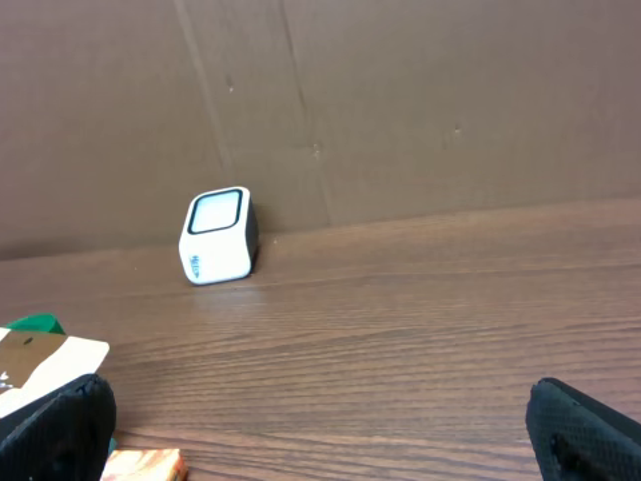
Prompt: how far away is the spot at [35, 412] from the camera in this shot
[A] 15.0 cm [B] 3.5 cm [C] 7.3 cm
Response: C

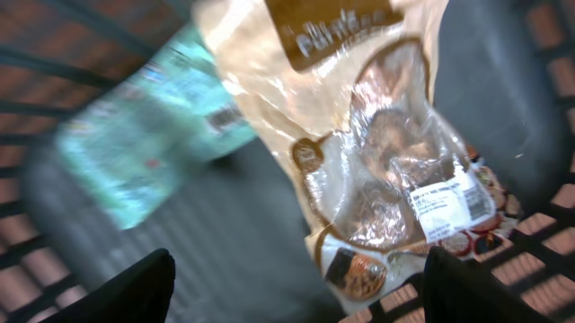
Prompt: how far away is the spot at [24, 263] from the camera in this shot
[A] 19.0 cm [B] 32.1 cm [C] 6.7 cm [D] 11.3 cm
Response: A

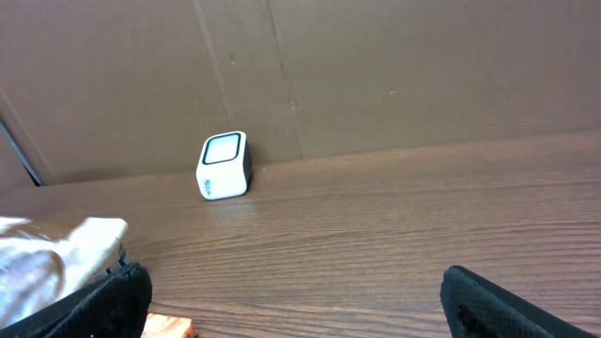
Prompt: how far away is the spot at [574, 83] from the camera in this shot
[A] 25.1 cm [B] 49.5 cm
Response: B

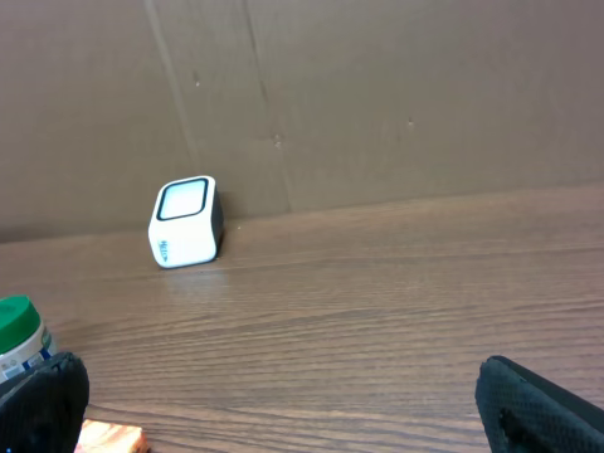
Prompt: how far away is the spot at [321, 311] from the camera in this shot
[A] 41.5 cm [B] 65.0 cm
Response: A

